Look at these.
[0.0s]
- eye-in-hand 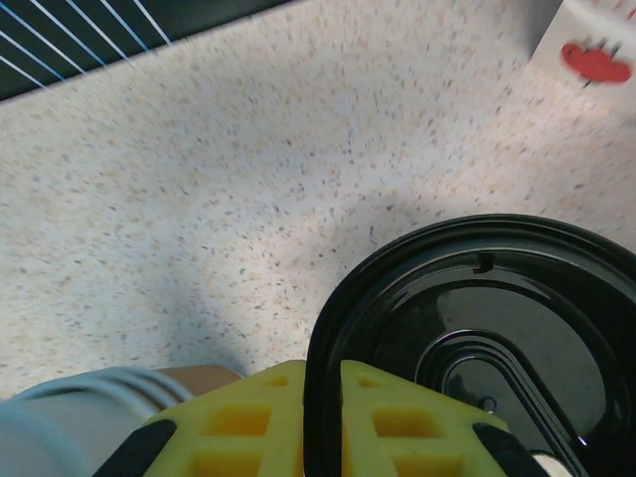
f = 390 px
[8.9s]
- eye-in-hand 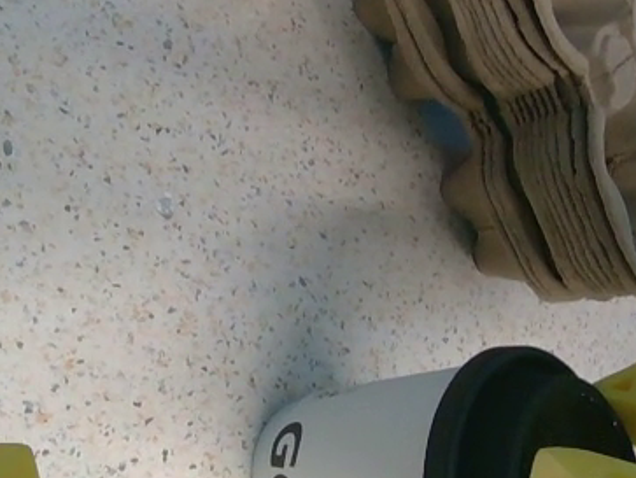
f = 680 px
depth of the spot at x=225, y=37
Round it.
30 cm

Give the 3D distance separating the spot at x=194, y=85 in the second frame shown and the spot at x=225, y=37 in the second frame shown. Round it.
3 cm

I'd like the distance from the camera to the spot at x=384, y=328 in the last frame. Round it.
33 cm

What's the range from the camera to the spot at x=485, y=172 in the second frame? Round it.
33 cm

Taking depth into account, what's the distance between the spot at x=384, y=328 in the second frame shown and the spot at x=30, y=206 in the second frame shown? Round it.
18 cm

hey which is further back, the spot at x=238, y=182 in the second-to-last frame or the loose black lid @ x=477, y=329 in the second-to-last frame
The spot at x=238, y=182 in the second-to-last frame

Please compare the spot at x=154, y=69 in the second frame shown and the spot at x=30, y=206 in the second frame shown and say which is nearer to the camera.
The spot at x=30, y=206 in the second frame shown

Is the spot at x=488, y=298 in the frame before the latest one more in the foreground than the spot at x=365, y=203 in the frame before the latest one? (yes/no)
Yes

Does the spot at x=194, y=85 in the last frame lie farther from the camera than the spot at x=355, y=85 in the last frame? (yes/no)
No

